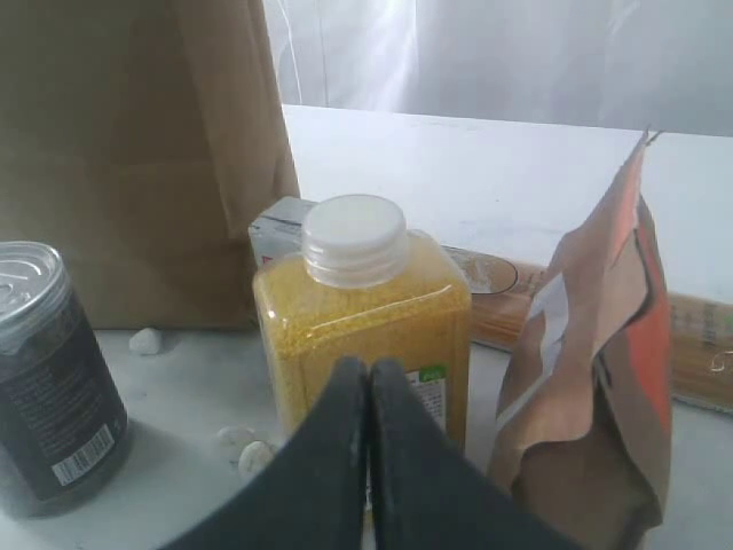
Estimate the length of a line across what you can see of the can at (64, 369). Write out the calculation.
Physical size ≈ 12.5 cm
Edges: (64, 264), (64, 503)
Size in pixels = 503 − 264 = 239 px
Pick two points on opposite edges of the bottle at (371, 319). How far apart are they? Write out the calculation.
Physical size ≈ 8.4 cm
Edges: (258, 316), (468, 323)
Size in pixels = √((468 − 258)² + (323 − 316)²) = 210 px
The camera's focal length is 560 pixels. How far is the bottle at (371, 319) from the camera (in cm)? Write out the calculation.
Distance = focal length × physical size / size in pixels = 560 × 8.4 / 210 = 22.4 cm
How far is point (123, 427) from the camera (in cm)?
31.8
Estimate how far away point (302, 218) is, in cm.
33.3
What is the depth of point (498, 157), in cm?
62.5
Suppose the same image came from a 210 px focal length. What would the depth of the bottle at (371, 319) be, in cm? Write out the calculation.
Distance = focal length × physical size / size in pixels = 210 × 8.4 / 210 = 8.4 cm
